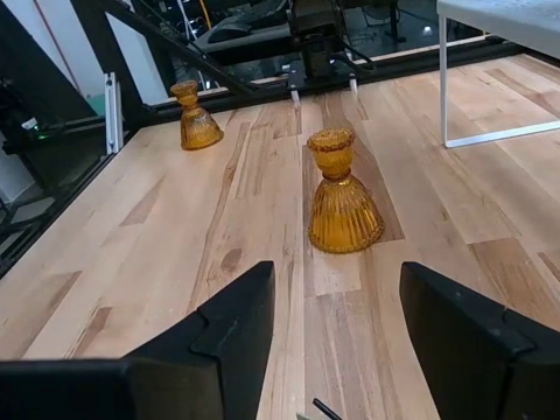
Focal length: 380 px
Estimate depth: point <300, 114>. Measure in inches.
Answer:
Its depth is about 24.6 inches.
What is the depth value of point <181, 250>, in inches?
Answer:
Looks like 14.9 inches.
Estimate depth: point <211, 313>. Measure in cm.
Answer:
I'd estimate 7.4 centimetres.
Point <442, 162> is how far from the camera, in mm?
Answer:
Roughly 401 millimetres from the viewpoint.
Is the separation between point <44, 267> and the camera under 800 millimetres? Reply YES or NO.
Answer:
YES
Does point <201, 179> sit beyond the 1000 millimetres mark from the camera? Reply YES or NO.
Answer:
NO
